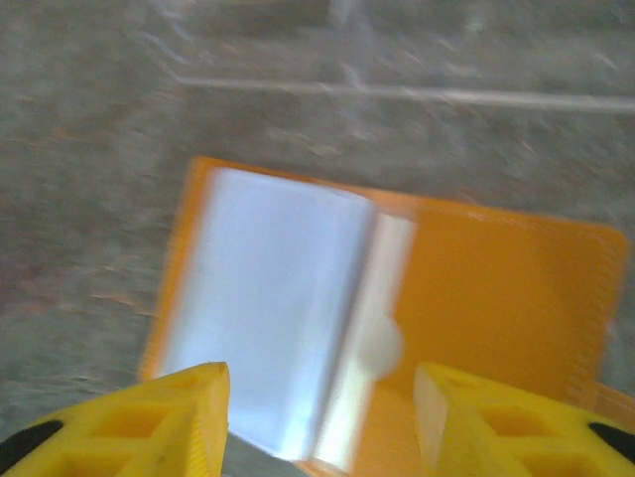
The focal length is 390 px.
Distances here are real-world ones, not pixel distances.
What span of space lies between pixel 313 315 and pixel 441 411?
7.0 centimetres

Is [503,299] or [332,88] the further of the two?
[332,88]

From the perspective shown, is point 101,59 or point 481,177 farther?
point 101,59

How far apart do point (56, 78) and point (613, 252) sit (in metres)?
0.300

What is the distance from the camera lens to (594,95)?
0.399 feet

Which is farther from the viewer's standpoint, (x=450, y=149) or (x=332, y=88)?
(x=332, y=88)

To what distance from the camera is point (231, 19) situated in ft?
0.614

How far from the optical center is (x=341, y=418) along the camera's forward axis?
133 mm

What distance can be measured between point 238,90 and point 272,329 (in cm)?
11.0

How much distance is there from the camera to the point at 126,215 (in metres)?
0.198

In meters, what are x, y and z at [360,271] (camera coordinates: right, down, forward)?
(0.014, 0.013, 0.139)

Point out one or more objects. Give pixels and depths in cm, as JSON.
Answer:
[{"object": "holder", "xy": [496, 299], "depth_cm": 12.1}]

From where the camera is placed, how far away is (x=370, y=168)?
14.9 cm

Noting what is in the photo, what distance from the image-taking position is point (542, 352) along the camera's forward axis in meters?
0.114

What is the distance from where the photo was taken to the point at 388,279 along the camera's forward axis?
0.134 metres

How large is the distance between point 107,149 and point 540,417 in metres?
0.226

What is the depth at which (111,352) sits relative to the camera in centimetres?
19.0

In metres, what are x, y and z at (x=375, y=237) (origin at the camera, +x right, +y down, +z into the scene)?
(0.019, 0.001, 0.140)
